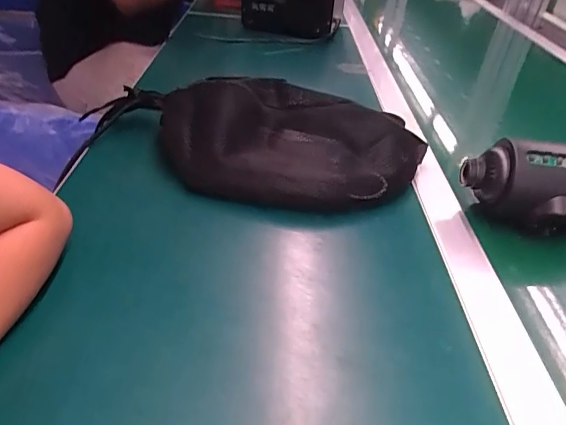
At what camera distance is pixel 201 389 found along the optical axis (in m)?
0.28

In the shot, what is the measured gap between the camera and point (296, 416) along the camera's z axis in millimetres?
269

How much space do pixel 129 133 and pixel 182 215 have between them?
0.534 ft

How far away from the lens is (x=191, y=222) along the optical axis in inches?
15.86

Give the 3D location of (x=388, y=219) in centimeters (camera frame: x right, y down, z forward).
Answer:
(9.8, 0.7, 42.7)

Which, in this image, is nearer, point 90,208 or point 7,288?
point 7,288

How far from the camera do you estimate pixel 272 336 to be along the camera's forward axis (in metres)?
0.31

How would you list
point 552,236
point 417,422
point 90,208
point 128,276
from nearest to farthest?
1. point 417,422
2. point 128,276
3. point 90,208
4. point 552,236

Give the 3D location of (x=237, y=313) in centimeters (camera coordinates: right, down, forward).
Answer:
(-3.2, 7.2, 32.9)

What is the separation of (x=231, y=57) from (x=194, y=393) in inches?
30.45

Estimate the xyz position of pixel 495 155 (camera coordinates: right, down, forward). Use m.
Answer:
(0.192, -0.051, 0.419)

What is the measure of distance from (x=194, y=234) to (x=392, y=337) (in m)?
0.18

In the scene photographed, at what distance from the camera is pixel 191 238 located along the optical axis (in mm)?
387

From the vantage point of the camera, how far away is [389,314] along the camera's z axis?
338mm

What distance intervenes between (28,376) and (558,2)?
1.81 metres

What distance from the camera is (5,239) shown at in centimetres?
28.7

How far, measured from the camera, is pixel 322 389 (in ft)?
0.93

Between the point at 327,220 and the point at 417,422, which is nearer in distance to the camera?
the point at 417,422

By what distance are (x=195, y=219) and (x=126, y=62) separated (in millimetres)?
806

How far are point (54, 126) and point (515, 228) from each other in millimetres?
822

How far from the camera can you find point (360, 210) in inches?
16.87

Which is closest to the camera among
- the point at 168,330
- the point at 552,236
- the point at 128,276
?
the point at 168,330

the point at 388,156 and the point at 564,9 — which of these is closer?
the point at 388,156
